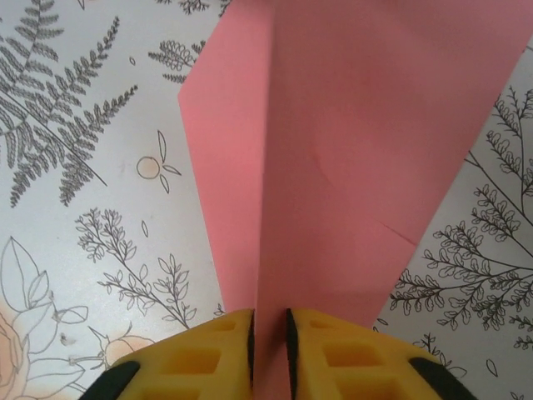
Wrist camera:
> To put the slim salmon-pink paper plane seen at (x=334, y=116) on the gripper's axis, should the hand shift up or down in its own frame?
up
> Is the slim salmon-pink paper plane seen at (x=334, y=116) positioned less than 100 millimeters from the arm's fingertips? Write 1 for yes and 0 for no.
1
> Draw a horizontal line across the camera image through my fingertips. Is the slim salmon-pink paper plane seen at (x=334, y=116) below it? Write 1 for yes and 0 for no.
0
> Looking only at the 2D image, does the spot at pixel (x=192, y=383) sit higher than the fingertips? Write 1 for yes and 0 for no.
0
